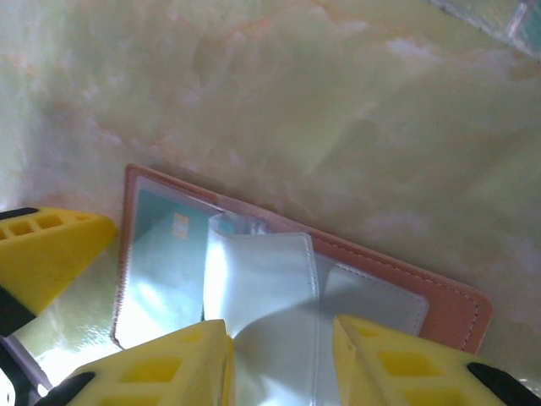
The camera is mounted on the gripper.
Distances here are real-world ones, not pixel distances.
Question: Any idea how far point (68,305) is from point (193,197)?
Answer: 14.3 cm

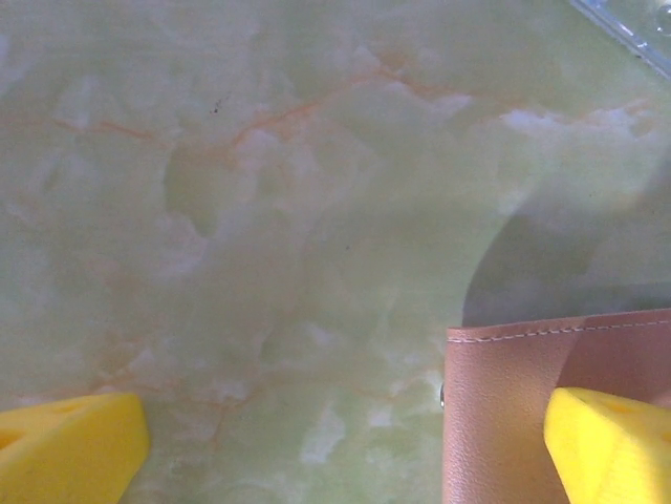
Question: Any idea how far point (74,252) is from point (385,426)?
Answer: 8.2 cm

